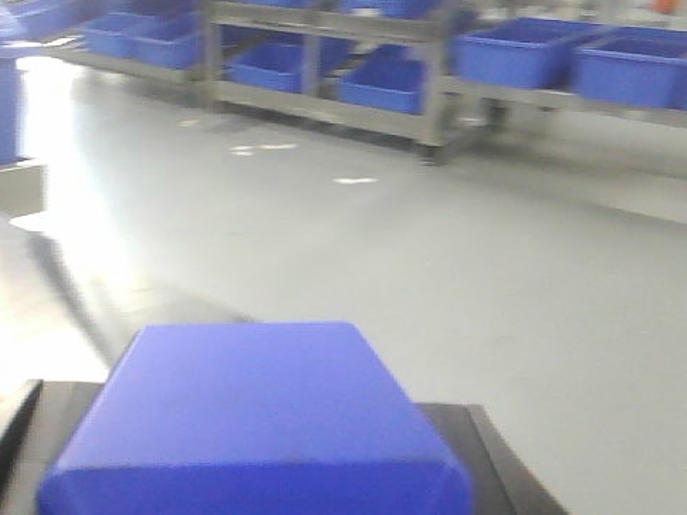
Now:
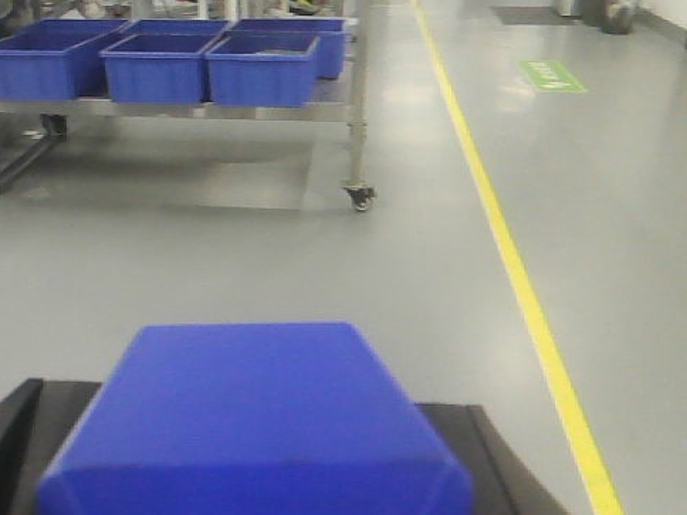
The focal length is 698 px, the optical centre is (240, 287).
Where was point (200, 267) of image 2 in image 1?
[372, 240]
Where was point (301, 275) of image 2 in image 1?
[468, 258]
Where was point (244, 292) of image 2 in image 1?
[410, 266]
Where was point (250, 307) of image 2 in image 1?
[414, 279]
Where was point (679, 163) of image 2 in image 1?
out of view
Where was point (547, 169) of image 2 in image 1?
out of view
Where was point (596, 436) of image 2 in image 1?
out of view
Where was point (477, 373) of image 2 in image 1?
[634, 366]
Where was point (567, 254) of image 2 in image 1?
out of view
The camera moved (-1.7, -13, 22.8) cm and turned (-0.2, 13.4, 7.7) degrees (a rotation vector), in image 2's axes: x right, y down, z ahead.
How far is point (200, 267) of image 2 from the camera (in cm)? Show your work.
Same point in image 1: (372, 240)
Lens distortion: small
With the camera's turn undone = (372, 240) rotated by (0.2, -13.4, -7.7) degrees = (200, 232)
Shift in y = 232 − 267 = -35 px
Pixels from centre = 232 − 287 = -55 px
Depth = (focal length × move down − pixels from centre × move ahead) ÷ shift = (698 × (-13) − (-55) × 22.8) ÷ (-35) = (-9074 − (-1254)) ÷ (-35) = -7820 ÷ (-35) = 223.4 cm
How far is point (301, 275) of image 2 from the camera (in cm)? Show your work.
Same point in image 1: (468, 258)
Lens distortion: small
With the camera's turn undone = (468, 258) rotated by (0.2, -13.4, -7.7) degrees = (292, 239)
Shift in y = 239 − 275 = -36 px
Pixels from centre = 239 − 287 = -48 px
Depth = (focal length × move down − pixels from centre × move ahead) ÷ shift = (698 × (-13) − (-48) × 22.8) ÷ (-36) = (-9074 − (-1094.4)) ÷ (-36) = -7979.6 ÷ (-36) = 221.7 cm
